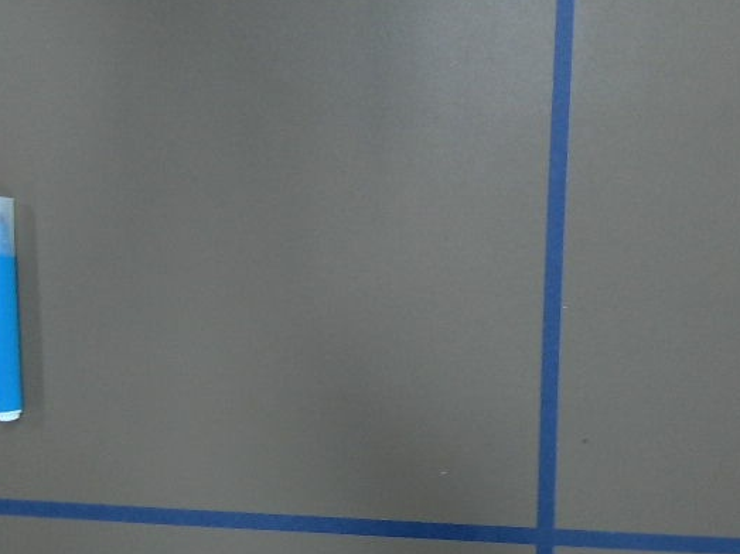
- How far back from the lens is pixel (481, 6)? Give it in millimeters.
= 386
- How far away from the viewer does pixel (534, 192) sit? Give it in millimeters.
= 382
- Estimate how far pixel (534, 192) lies from pixel (641, 6) in the physical scene. Give it in millimeters.
= 123
- Tell me the distance between the camera and pixel (454, 355). Give it in millimeters.
= 380
- Let me check the distance from pixel (454, 355) to pixel (92, 502). Give it in millimeters.
= 235
- does pixel (111, 85) exceed 300 millimeters in distance from the camera
Return a boolean.
= true
- What is the Euclidean distance between pixel (481, 6) and pixel (2, 543)? Give it in millimeters.
= 431
